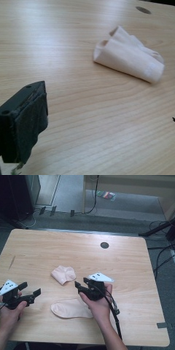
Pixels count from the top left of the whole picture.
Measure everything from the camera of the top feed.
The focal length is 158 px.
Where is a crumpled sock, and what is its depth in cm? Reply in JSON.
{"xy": [128, 55], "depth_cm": 19.9}
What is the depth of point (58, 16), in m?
0.282
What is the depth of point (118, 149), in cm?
13.2
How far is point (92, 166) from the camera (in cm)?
11.6
